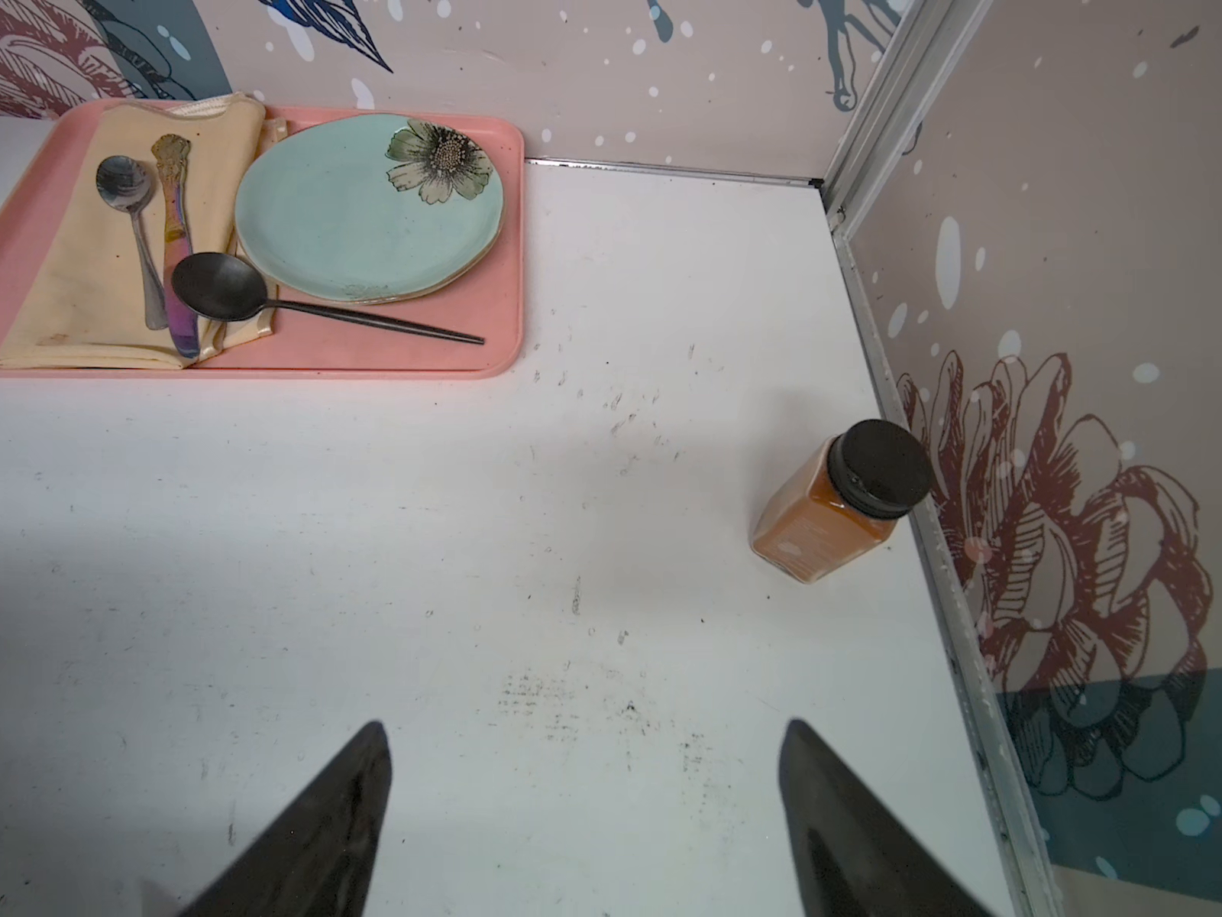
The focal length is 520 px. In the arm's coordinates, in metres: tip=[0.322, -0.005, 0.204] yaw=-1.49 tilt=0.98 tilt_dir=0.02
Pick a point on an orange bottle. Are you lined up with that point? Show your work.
Orange bottle: pixel (825, 507)
Going straight down, the gripper lands at: (553, 760)
Error right in the image ≈ 0.124 m
Error up in the image ≈ 0.100 m
Image right, in the arm's axes = (cos(yaw), sin(yaw)) = (cos(-1.49), sin(-1.49)) = (0.081, -0.997)
Image up, in the arm's axes = (-sin(yaw), cos(yaw)) = (0.997, 0.081)
Move = error right * image right + error up * image up = 0.124 * (0.081, -0.997) + 0.100 * (0.997, 0.081) = (0.110, -0.116) m
Target = tip + move = (0.322, -0.005) + (0.110, -0.116) = (0.432, -0.121) m
Distance to move = sqrt(0.110^2 + (-0.116)^2) = 0.160 m
Lined up (within 0.02 m)? 0.160 >= 0.02, so no
